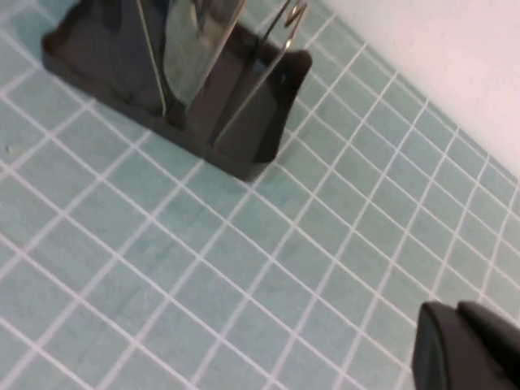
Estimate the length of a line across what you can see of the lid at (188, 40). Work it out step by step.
Actual size ≈ 3.8 cm
Edges: (165, 29), (219, 56)
Size in pixels = sqrt((219 - 165)^2 + (56 - 29)^2) = 60 px
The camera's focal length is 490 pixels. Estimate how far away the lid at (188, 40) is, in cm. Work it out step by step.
Distance from the camera = focal length * actual size / size in pixels = 490 * 3.8 / 60 = 31.0 cm
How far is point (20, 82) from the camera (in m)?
0.379
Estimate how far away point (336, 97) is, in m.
0.513
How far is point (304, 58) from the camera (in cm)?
48.0
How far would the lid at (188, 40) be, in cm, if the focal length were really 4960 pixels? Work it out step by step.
Distance from the camera = focal length * actual size / size in pixels = 4960 * 3.8 / 60 = 314.1 cm
